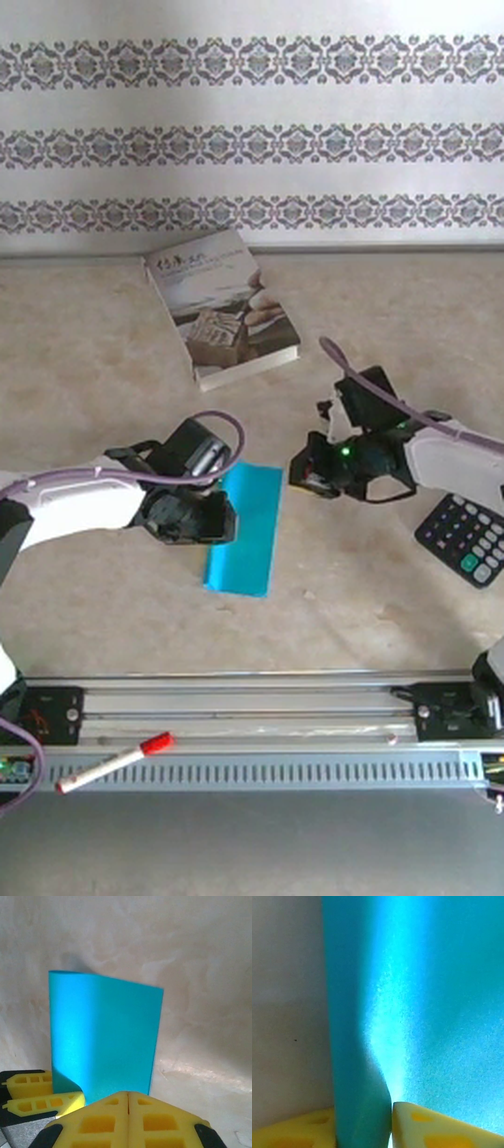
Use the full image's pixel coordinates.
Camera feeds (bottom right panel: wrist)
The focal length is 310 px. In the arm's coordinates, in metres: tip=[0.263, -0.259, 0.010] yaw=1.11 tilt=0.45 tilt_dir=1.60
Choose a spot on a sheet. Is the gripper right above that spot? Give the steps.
Sheet: pixel (458, 971)
Going straight down, the gripper lands at: (368, 1116)
Offset right in the image ≈ 0.026 m
Offset up in the image ≈ 0.044 m
Image right, in the arm's axes = (cos(yaw), sin(yaw)) = (cos(1.11), sin(1.11)) = (0.445, 0.896)
Image up, in the arm's axes = (-sin(yaw), cos(yaw)) = (-0.896, 0.445)
Move = offset right × image right + offset up × image up = 0.026 × (0.445, 0.896) + 0.044 × (-0.896, 0.445) = (-0.028, 0.043) m
Target = tip + move = (0.263, -0.259) + (-0.028, 0.043) = (0.235, -0.216) m
Distance to move = √((-0.028)² + 0.043²) = 0.051 m
Lined up (within 0.02 m)? 0.051 ≥ 0.02, so no
